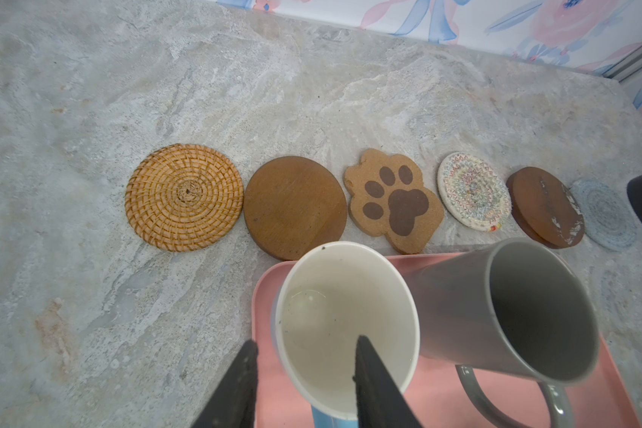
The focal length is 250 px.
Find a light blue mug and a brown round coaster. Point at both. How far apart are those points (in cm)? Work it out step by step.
Light blue mug: at (367, 307), depth: about 18.8 cm
Brown round coaster: at (183, 195), depth: about 24.8 cm
Difference across the image: about 18.2 cm
Depth difference = 24.8 - 18.8 = 6.0 cm
Distance = sqrt(difference across the image^2 + depth difference^2) = sqrt(18.2^2 + 6.0^2) = 19.2 cm
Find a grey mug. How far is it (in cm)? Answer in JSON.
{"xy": [506, 313], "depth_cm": 21.0}
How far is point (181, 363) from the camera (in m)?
0.20
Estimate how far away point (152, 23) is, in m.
0.33
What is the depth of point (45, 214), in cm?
22.2
